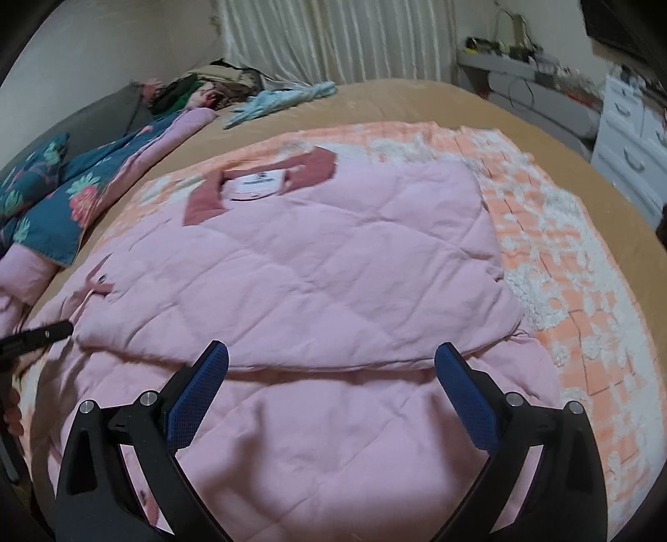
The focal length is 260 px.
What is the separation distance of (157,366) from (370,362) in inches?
6.79

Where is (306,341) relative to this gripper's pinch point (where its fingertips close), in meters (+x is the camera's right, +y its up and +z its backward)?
(-0.015, -0.001, -0.011)

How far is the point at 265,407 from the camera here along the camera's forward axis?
0.456 ft

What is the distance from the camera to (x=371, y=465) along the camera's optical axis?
0.106 meters

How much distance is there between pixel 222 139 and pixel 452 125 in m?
0.710

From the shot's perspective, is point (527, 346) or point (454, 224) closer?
point (527, 346)

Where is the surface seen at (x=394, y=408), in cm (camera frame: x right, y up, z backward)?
(3.7, -7.8, -13.1)

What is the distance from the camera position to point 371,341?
0.137 m

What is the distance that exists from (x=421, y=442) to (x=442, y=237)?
5.36 inches

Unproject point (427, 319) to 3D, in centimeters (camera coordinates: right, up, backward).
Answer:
(5.5, -2.6, -13.8)

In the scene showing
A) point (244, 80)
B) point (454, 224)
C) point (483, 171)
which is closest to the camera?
point (454, 224)

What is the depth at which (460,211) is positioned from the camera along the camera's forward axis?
18.0 centimetres

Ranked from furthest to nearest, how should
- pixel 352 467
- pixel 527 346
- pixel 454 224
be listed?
pixel 454 224 > pixel 527 346 > pixel 352 467

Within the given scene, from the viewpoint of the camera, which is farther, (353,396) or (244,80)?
(244,80)

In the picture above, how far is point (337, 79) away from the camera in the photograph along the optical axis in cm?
197.5

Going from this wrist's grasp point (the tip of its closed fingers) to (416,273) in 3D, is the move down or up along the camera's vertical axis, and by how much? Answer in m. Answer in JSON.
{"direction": "up", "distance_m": 0.037}

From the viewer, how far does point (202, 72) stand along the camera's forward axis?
1456mm

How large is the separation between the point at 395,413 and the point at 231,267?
151 millimetres

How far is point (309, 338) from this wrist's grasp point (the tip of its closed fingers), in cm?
1.8

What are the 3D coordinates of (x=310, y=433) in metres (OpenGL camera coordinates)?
(-0.012, -0.090, -0.124)

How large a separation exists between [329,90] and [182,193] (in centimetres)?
91.3

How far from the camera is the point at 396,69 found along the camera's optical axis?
1.838 m

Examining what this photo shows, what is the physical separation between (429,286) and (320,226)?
0.092 metres

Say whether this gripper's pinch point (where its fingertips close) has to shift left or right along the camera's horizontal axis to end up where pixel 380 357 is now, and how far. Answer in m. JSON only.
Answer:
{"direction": "right", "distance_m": 0.026}

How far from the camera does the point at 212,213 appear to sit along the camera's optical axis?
0.978 ft

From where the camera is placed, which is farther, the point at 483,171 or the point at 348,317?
the point at 483,171

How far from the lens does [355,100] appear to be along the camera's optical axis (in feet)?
2.566
